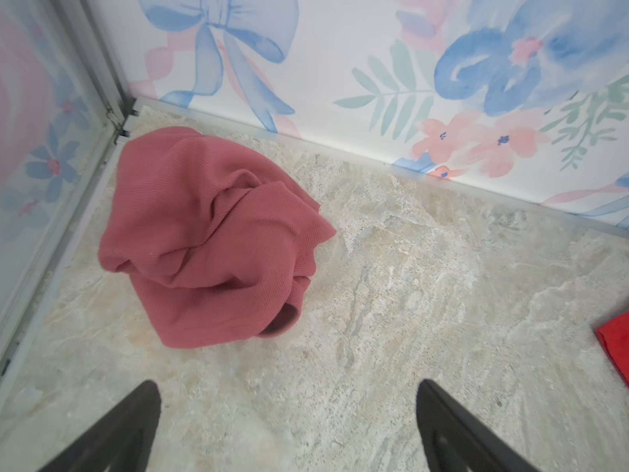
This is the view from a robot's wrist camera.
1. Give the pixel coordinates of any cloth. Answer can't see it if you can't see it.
(x=210, y=237)
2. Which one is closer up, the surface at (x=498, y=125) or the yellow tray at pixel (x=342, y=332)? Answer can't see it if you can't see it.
can't see it
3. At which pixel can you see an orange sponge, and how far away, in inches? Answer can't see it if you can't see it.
can't see it
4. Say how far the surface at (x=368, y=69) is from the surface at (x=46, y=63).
Best guess: 11.6in.
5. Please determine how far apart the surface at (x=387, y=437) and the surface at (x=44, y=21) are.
That's roughly 17.4in.
